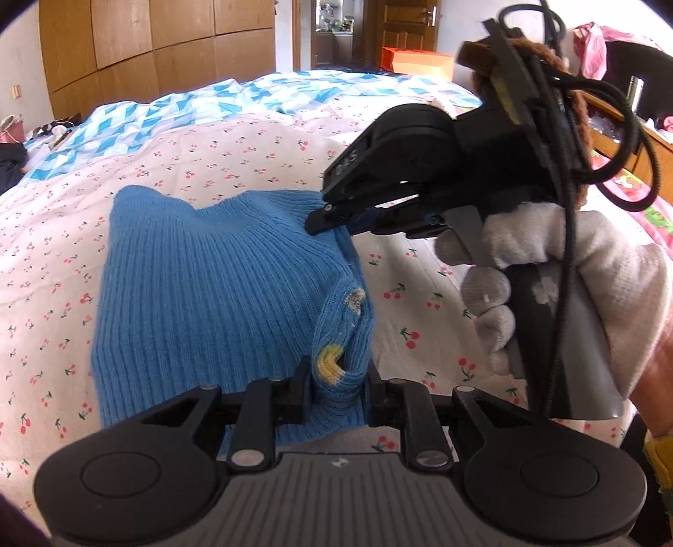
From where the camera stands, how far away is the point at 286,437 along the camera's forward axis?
0.488ft

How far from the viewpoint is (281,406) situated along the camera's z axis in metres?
0.096

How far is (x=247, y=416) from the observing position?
0.076m

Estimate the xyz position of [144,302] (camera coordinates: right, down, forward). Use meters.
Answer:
(-0.121, 0.006, 0.167)

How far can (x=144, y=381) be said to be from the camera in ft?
0.467

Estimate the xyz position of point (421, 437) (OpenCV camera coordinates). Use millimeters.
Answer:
(20, 35, 68)

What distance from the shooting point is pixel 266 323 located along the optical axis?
0.167 m

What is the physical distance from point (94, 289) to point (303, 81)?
848 millimetres

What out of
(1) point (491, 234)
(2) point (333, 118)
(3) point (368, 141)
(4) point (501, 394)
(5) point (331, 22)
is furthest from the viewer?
(5) point (331, 22)

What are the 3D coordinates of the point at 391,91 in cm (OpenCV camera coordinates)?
(14.2, -54.2, 71.4)

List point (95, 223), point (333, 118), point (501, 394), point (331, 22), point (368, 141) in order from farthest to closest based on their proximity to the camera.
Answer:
point (331, 22)
point (333, 118)
point (95, 223)
point (501, 394)
point (368, 141)

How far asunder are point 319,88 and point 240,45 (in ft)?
5.236

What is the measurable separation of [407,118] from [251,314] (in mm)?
127

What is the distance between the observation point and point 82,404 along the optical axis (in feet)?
0.492

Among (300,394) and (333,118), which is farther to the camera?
(333,118)

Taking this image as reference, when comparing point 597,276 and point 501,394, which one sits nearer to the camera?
point 597,276

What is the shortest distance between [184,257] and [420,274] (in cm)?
17.8

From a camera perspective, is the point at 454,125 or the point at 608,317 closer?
the point at 608,317

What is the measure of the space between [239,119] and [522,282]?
1.774 ft

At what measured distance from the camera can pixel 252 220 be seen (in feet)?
0.768

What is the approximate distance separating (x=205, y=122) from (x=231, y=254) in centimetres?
46.8

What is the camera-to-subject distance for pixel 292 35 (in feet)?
6.180

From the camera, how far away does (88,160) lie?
45.6 centimetres
